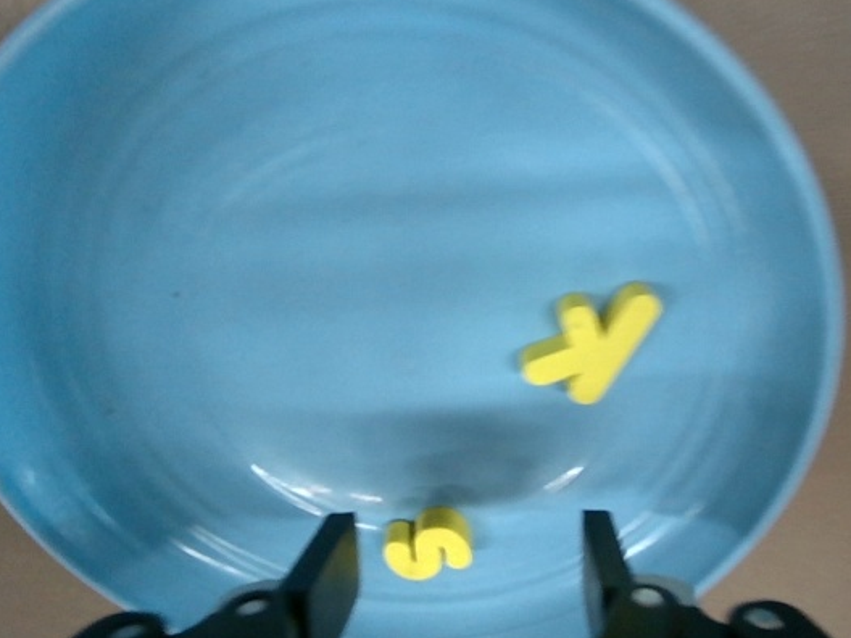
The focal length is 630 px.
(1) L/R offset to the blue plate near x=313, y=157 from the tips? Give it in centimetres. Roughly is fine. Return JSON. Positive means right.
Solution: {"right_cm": -3}
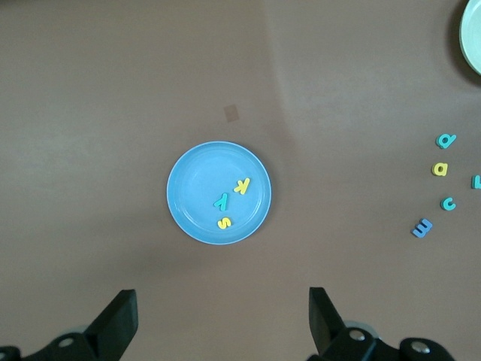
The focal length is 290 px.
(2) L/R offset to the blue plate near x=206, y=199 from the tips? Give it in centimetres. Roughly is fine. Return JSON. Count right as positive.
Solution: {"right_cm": -6}
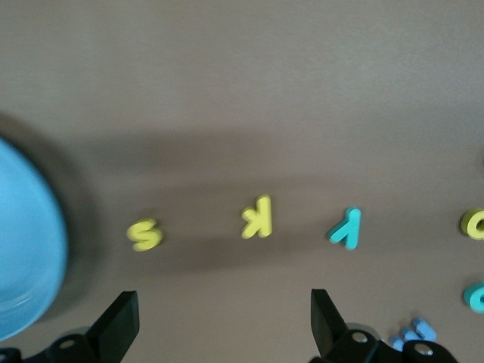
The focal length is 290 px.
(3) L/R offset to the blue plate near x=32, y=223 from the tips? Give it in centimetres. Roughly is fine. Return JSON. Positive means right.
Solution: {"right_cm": -16}
